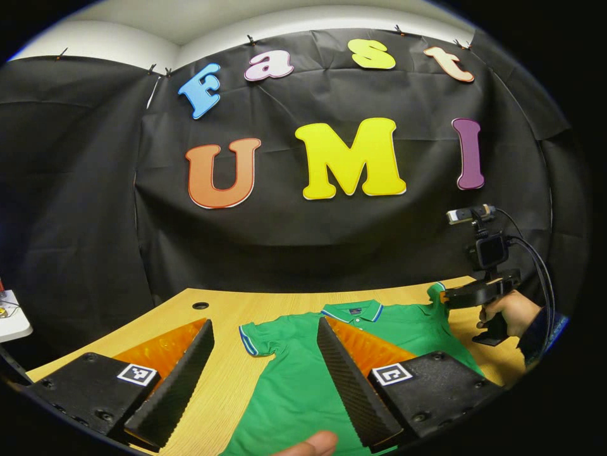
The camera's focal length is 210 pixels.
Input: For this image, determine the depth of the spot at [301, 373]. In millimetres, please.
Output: It's about 256 millimetres away.
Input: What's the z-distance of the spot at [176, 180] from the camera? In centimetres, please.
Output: That's 64.7 centimetres.
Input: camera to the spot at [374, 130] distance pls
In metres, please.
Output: About 0.578 metres.
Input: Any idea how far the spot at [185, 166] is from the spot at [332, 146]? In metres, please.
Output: roughly 0.549 metres
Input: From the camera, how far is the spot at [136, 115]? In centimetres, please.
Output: Approximately 56.7 centimetres.
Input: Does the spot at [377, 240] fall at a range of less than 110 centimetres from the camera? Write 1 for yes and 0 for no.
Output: 1
